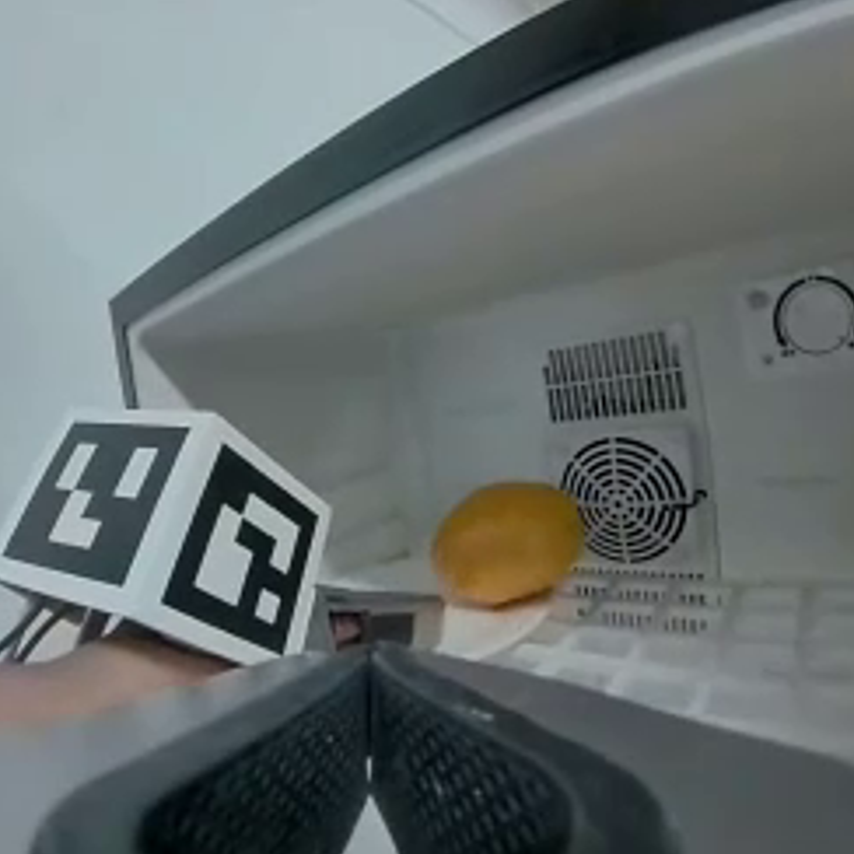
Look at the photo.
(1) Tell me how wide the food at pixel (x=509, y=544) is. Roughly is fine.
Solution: I'd put it at 8 cm.
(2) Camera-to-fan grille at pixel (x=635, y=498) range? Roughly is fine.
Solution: The fan grille at pixel (x=635, y=498) sits about 28 cm away.
